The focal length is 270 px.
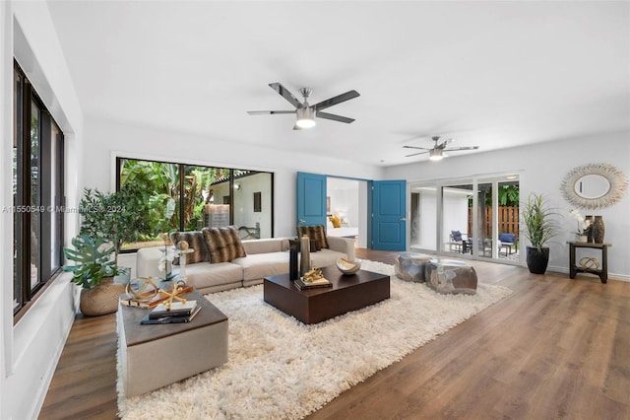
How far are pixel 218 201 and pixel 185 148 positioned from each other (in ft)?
3.72

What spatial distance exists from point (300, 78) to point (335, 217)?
8317 millimetres

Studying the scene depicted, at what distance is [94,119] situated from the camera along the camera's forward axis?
401cm

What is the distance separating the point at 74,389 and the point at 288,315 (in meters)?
1.67

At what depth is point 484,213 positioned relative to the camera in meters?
6.29

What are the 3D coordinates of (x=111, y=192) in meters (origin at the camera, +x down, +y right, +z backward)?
(-0.26, -3.05, -4.11)

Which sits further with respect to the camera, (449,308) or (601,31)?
(449,308)

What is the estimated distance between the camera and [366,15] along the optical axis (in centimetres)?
188

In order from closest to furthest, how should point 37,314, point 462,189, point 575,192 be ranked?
point 37,314 → point 575,192 → point 462,189

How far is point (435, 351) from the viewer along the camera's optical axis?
88.8 inches

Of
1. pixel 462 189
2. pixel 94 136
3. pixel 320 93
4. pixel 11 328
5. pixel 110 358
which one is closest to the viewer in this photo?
pixel 11 328

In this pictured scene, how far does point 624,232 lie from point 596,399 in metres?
4.50

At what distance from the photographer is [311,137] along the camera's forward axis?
198 inches

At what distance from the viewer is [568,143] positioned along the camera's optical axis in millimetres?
5031

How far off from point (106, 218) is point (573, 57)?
5170mm

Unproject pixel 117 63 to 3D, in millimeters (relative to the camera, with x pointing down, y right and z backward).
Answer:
(-1344, -1815, -2516)

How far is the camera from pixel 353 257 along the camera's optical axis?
5133mm

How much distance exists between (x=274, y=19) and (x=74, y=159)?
286cm

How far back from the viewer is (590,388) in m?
1.81

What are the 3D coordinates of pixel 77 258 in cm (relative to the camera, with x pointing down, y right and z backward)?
(48, -236, -271)

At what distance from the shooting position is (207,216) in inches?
206

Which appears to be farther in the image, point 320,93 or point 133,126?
point 133,126

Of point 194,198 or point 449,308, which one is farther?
point 194,198
